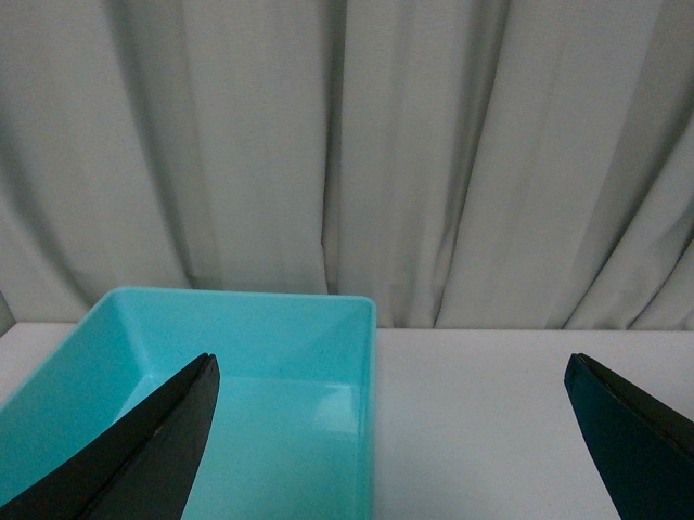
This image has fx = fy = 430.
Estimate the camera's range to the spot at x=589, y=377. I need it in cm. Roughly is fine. Approximately 9cm.
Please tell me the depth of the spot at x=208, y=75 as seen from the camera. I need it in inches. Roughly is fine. Maybe 13in.
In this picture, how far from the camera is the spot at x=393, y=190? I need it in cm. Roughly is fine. I'd say 39cm.
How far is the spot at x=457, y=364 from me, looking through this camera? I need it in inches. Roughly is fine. It's 18in away.
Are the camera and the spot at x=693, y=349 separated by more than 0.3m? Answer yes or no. yes
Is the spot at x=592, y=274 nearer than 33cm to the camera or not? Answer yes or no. no
